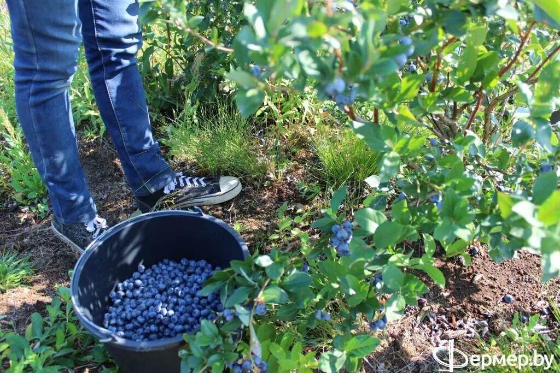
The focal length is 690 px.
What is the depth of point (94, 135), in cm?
172.7
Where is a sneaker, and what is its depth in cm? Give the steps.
Position in the image: (192, 192)
Edges: (136, 201), (240, 184)
Apparent size = sqrt((240 - 136)^2 + (201 - 184)^2) = 105 px
Physical size ≈ 23.0 cm
Depth = focal length * physical size / apparent size = 690 * 23.0 / 105 = 151.1 cm
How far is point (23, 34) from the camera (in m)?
1.18
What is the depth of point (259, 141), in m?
1.62
